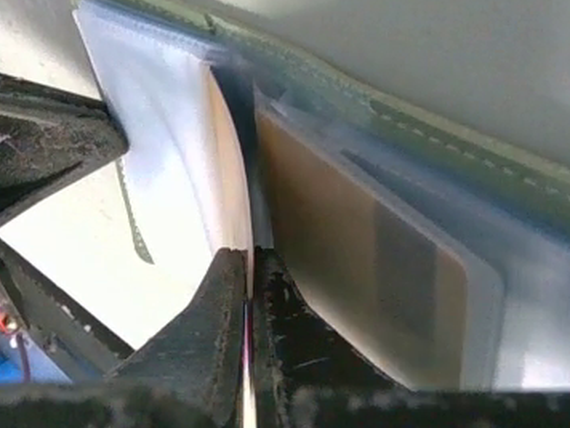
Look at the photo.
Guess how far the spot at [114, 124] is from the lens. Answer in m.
~0.188 metres.
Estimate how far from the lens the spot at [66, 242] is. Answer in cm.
~33.1 centimetres.
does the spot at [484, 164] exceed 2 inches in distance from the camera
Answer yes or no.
Yes.
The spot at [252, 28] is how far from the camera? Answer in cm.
~12.9 centimetres.
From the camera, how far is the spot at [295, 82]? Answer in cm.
~12.8 centimetres.
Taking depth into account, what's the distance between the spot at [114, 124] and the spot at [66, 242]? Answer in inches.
~6.3 inches.
